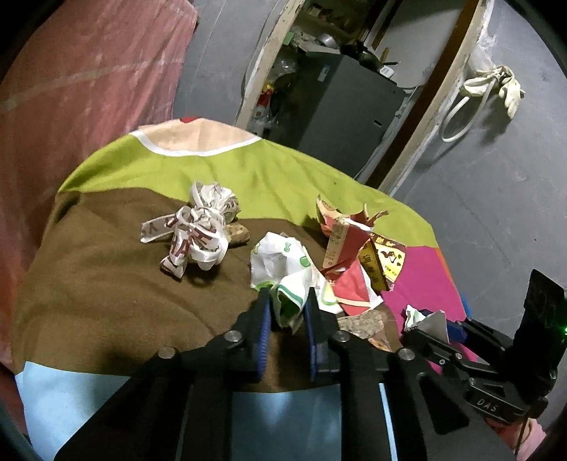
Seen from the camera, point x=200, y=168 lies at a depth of 20cm.
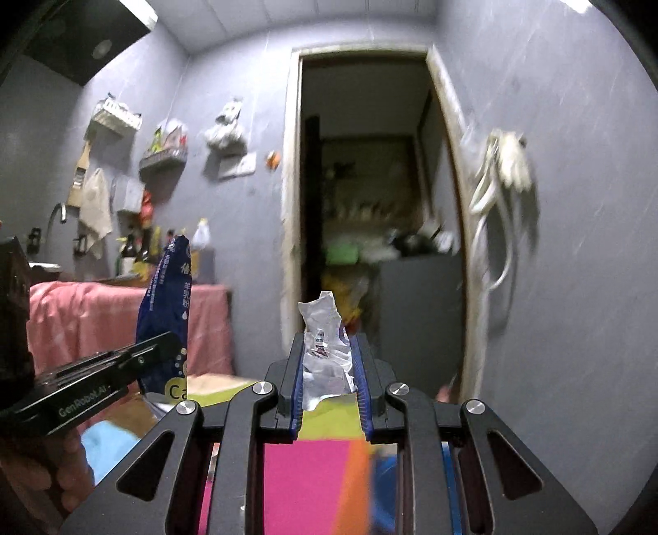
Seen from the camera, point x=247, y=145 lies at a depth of 94cm.
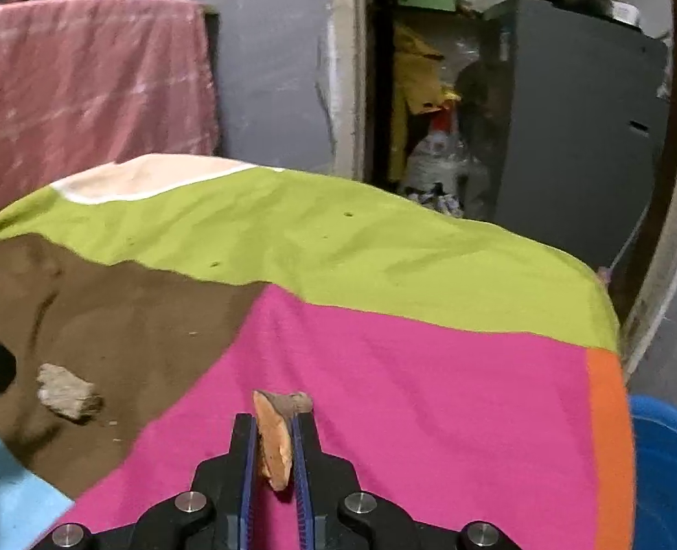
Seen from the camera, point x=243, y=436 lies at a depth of 10cm.
